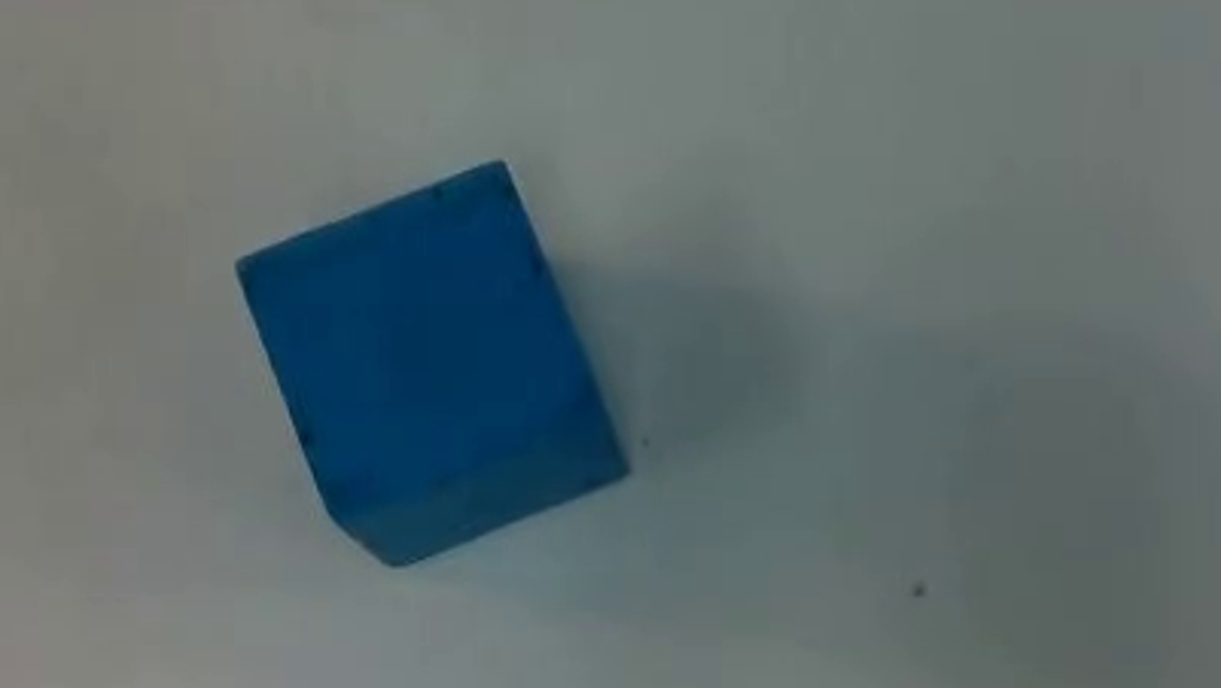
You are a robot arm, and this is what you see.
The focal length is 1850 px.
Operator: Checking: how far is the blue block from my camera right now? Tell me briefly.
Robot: Approximately 12.1 in.
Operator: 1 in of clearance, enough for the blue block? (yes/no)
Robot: No.
